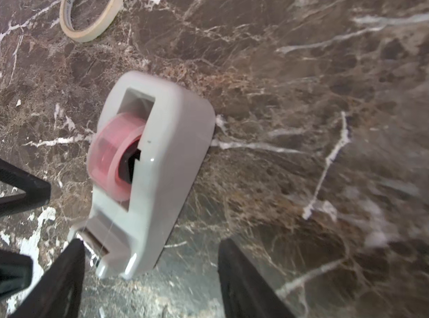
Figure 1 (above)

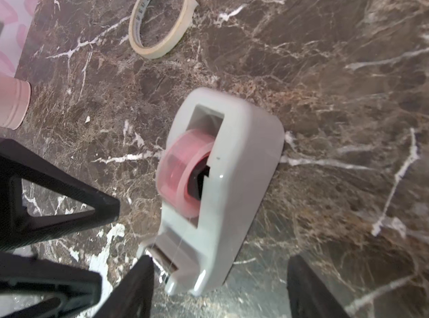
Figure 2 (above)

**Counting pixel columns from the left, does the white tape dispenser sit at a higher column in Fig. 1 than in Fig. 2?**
No.

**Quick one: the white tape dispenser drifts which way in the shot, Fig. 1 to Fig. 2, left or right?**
Right.

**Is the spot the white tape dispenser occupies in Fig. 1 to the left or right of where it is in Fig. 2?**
Left.

